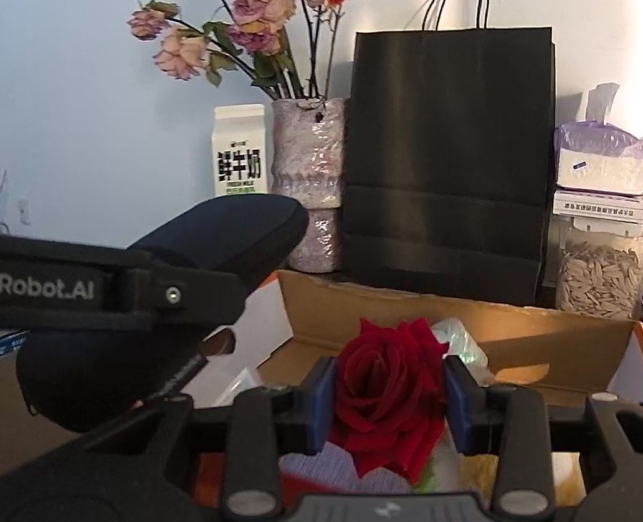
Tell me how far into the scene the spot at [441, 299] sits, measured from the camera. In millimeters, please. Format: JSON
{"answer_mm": 370}
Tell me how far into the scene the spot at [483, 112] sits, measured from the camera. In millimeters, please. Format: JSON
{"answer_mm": 478}
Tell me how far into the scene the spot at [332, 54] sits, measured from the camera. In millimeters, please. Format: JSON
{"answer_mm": 621}
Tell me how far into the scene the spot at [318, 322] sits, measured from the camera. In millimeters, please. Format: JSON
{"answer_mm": 435}
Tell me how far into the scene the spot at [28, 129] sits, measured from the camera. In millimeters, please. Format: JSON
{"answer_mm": 1283}
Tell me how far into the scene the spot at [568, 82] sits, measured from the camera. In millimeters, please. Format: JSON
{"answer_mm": 505}
